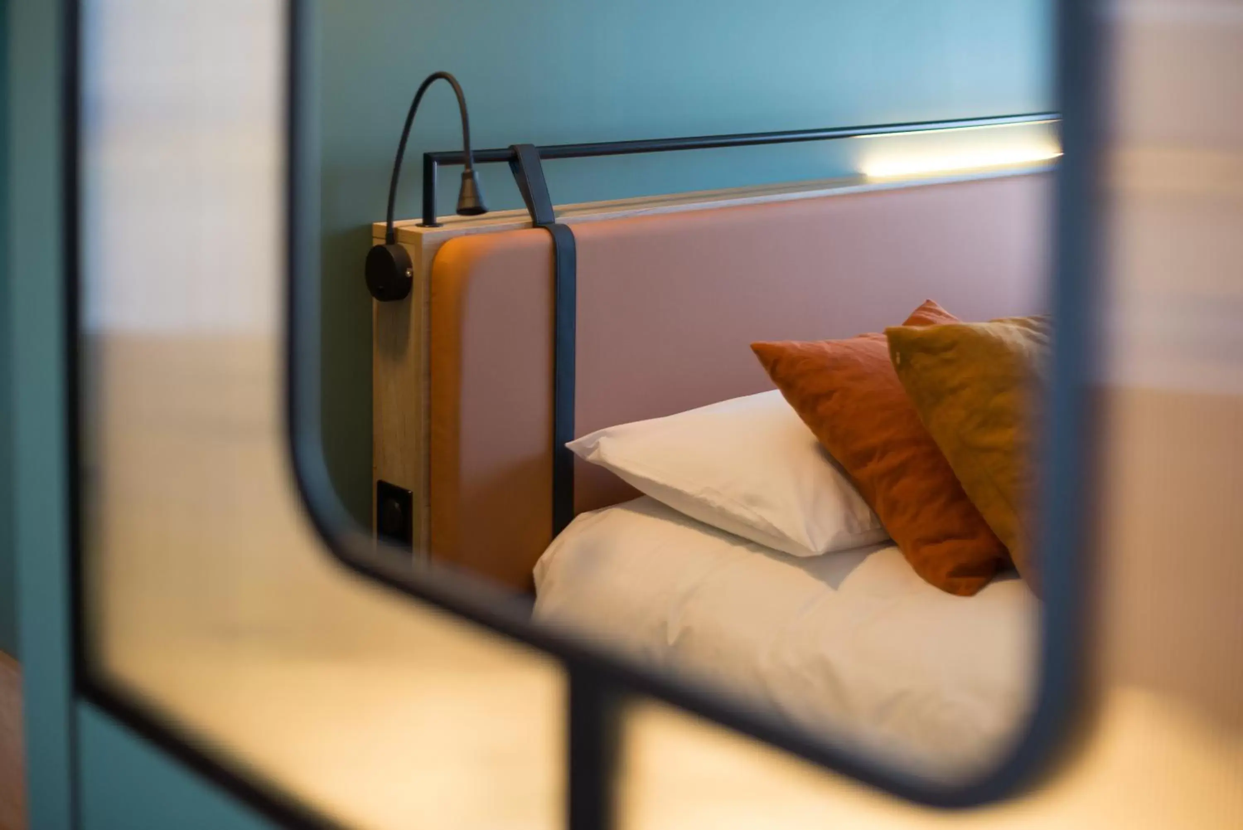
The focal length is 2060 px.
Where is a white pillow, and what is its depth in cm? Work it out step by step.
Position in the image: (741, 473)
Edges: (569, 443), (883, 528)
Apparent size = √((883 − 569)² + (528 − 443)²) = 325 px
Real size ≈ 49.1 cm
Depth = focal length × real size / apparent size = 2060 × 49.1 / 325 = 311.2 cm
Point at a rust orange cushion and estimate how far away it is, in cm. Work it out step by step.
Position in the image: (888, 450)
Edges: (813, 342), (982, 586)
Apparent size = √((982 − 813)² + (586 − 342)²) = 297 px
Real size ≈ 43.6 cm
Depth = focal length × real size / apparent size = 2060 × 43.6 / 297 = 302.4 cm
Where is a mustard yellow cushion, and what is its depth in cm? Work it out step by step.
Position in the image: (980, 411)
Edges: (955, 323), (1034, 588)
Apparent size = √((1034 − 955)² + (588 − 323)²) = 277 px
Real size ≈ 38.2 cm
Depth = focal length × real size / apparent size = 2060 × 38.2 / 277 = 284.1 cm
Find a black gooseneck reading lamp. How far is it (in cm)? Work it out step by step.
Position in the image: (469, 204)
Edges: (382, 299), (459, 85)
Apparent size = √((459 − 382)² + (299 − 85)²) = 227 px
Real size ≈ 35.8 cm
Depth = focal length × real size / apparent size = 2060 × 35.8 / 227 = 324.9 cm
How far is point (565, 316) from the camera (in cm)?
329.5
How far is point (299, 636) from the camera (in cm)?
223.5
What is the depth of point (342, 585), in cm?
219.3
